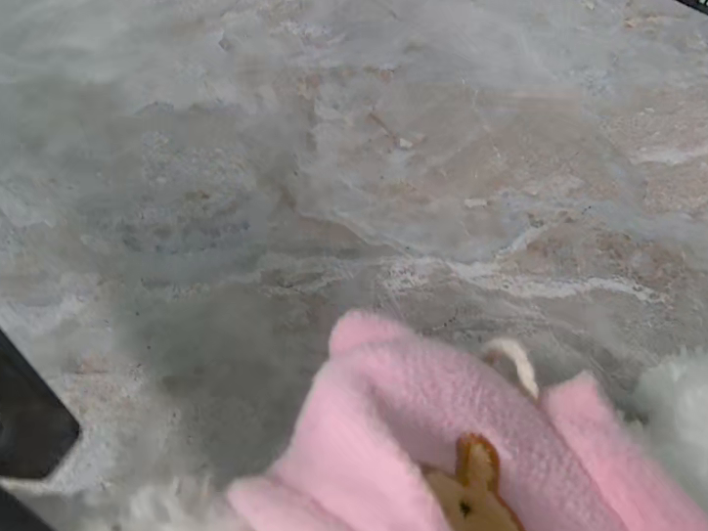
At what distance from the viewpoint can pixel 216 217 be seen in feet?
1.074

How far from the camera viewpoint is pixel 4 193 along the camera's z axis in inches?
13.94

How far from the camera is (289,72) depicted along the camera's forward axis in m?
0.395

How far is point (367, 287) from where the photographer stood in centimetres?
29.0

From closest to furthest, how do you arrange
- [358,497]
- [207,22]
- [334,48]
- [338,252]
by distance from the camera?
1. [358,497]
2. [338,252]
3. [334,48]
4. [207,22]

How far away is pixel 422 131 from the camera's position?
351 mm

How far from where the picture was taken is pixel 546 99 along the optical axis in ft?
1.168

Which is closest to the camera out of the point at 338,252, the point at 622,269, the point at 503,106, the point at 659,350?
the point at 659,350

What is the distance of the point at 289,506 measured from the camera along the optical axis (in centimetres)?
10.4

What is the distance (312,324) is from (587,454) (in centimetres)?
16.9

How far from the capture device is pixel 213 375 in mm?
271

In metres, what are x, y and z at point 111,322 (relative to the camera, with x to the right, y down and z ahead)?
(-0.099, 0.023, 0.295)

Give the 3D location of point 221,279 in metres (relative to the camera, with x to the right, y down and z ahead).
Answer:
(-0.055, 0.006, 0.302)

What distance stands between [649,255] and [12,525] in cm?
25.5

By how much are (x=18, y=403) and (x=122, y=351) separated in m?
0.148

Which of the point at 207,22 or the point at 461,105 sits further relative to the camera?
the point at 207,22

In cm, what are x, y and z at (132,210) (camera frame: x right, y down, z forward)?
(-10.3, -2.4, 33.6)

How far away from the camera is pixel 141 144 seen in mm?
369

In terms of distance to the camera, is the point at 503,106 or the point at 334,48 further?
the point at 334,48

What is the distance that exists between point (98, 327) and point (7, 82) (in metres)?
0.194

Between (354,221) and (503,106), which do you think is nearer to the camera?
(354,221)

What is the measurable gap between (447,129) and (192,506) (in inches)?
10.45
